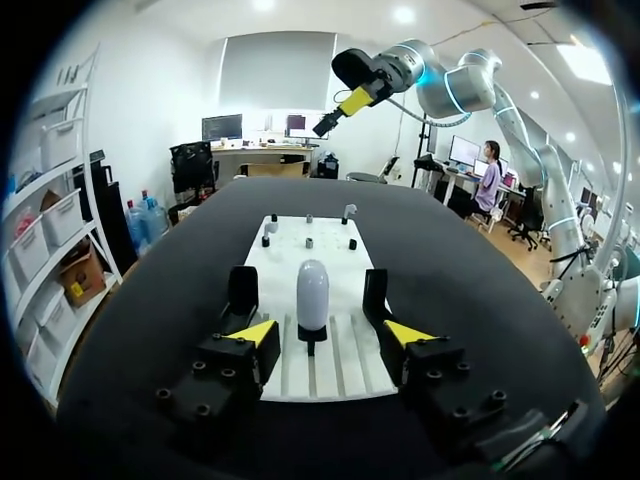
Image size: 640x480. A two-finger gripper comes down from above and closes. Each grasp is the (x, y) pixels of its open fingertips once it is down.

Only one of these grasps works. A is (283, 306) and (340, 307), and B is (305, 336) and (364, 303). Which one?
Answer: A

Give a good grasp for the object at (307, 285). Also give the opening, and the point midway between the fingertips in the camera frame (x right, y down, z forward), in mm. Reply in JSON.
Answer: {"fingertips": [[283, 307], [341, 310]], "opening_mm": 44, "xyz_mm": [-13, 49, 151]}

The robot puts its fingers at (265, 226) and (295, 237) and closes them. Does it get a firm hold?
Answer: No

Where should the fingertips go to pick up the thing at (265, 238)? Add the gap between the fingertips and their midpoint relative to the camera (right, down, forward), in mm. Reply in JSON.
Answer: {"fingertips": [[258, 235], [278, 237]], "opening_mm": 30, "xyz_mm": [-88, -11, 292]}

